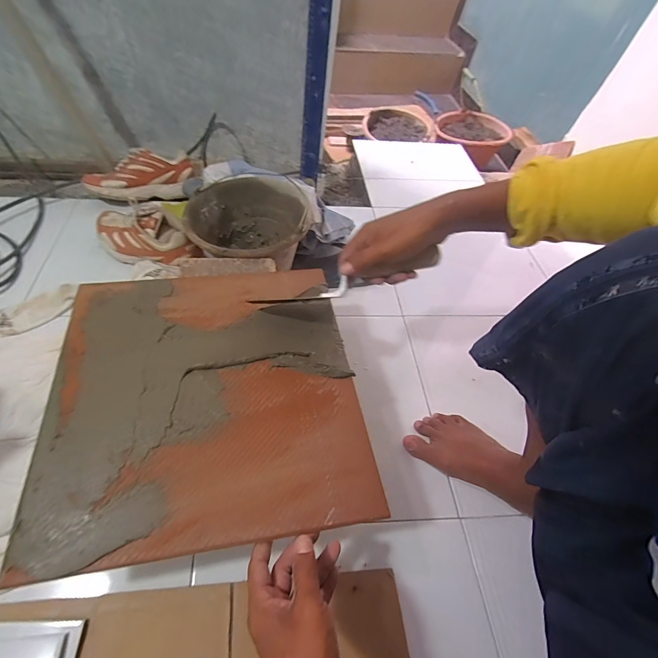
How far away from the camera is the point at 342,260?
18.58 inches

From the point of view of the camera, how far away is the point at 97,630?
381 mm

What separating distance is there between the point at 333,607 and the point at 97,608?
305 mm

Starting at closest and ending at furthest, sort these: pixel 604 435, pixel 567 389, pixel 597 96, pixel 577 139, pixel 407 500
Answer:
pixel 604 435, pixel 567 389, pixel 407 500, pixel 597 96, pixel 577 139

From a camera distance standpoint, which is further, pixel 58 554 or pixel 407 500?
pixel 407 500

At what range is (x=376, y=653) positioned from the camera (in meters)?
0.418

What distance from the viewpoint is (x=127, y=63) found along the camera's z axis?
0.872 metres

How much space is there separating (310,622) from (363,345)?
0.488 m

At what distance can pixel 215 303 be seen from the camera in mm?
530

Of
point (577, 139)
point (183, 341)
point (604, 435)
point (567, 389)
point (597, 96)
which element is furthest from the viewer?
point (577, 139)

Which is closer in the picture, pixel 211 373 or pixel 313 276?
pixel 211 373

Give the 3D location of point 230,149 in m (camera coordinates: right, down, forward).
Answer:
(-0.316, -0.559, 1.059)

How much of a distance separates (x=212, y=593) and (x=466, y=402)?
511 mm

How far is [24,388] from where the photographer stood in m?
0.547

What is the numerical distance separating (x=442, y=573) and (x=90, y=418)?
0.521 metres

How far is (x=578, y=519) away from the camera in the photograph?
31.4 cm

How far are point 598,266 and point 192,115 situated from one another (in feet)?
3.637

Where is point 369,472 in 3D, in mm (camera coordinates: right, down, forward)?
(47, 177, 413)

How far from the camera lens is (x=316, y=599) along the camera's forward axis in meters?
0.291

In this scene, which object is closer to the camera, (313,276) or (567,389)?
(567,389)

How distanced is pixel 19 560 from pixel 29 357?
41.7 cm

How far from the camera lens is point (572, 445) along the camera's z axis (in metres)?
0.286

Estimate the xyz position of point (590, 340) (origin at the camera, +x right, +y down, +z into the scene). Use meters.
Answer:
(0.184, 0.009, 0.259)
